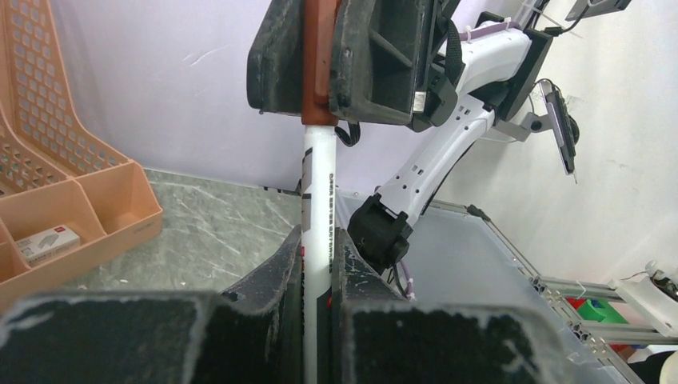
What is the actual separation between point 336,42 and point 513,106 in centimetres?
45.2

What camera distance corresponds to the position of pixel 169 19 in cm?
53.9

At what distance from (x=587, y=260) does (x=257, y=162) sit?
188.4 cm

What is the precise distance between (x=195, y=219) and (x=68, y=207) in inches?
6.84

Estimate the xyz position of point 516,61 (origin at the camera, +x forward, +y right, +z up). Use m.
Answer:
(0.406, 0.211, 0.157)

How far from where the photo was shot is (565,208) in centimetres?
146.2

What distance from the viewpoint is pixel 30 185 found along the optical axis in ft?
1.439

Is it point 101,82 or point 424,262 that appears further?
point 424,262

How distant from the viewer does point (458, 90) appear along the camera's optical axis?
33.2 centimetres

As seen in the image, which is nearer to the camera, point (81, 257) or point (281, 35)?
point (281, 35)

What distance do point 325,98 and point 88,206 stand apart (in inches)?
17.01

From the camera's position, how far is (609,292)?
0.838 meters

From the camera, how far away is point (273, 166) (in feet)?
2.415

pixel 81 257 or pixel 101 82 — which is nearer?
pixel 81 257

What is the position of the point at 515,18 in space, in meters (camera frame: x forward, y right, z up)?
(0.680, 0.352, 0.348)

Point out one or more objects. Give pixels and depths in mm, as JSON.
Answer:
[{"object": "white pen", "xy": [317, 200], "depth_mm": 99}, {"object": "red cap", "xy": [320, 64], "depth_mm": 88}]

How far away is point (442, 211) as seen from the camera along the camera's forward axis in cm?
91.7

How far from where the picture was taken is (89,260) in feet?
1.315
